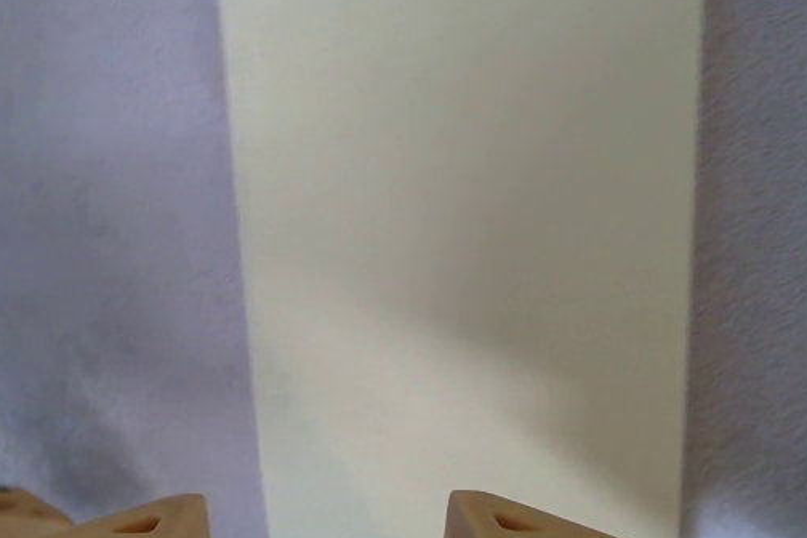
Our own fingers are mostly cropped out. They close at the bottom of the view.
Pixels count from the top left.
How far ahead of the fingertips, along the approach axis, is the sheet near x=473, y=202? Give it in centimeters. approx. 4.4 cm
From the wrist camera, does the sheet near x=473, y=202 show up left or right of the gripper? right
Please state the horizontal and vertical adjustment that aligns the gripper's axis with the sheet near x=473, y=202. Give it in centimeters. right by 2.6 cm / up by 3.5 cm
